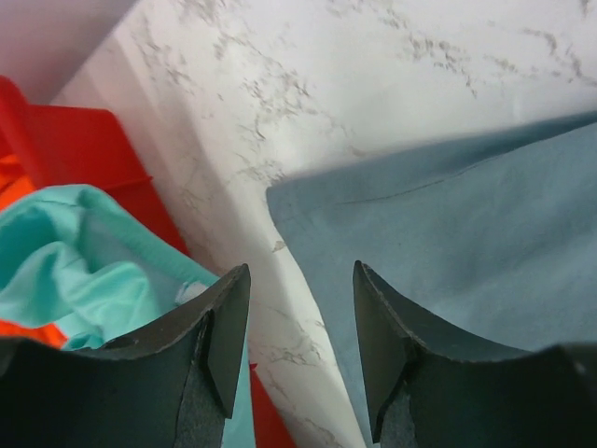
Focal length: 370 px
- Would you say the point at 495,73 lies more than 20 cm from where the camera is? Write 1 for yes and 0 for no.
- 0
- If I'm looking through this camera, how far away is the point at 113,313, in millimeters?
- Roughly 182 mm.
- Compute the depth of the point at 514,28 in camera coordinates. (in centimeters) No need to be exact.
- Roughly 15 cm.
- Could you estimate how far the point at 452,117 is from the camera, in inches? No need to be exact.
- Roughly 6 in.
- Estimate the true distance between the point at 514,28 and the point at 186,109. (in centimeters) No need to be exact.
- Roughly 18 cm.
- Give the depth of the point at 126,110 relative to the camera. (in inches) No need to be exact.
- Roughly 10 in.
